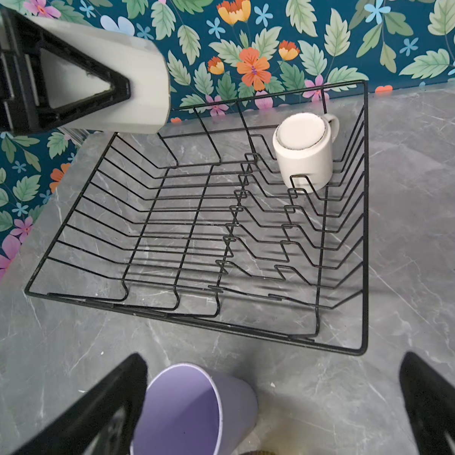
> Is the white mug's center x pixel coordinate greater than the lilac tumbler's?
yes
> Excluding the object nearer the left edge of the view, which one remains, the lilac tumbler or the handle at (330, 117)?
the handle
> In a y-up frame laid over the photo, is the y component of the offset vector from the lilac tumbler toward the white mug positive or negative?
positive
